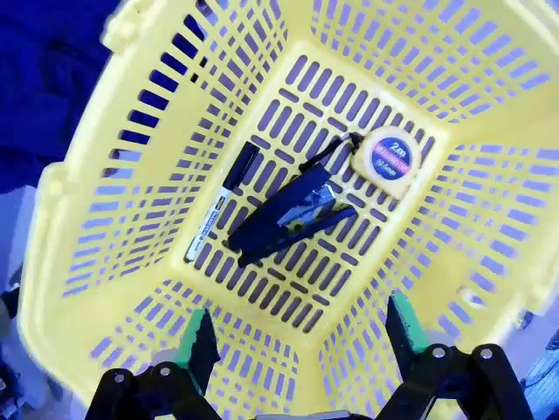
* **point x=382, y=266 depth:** 30.8 centimetres.
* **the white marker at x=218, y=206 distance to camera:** 32.4 centimetres.
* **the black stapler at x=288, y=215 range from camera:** 29.5 centimetres.
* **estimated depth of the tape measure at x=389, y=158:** 28.2 centimetres.
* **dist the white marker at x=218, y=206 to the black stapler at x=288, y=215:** 7.9 centimetres.
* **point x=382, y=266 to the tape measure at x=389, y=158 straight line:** 10.8 centimetres.
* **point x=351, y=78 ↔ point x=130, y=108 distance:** 22.3 centimetres.
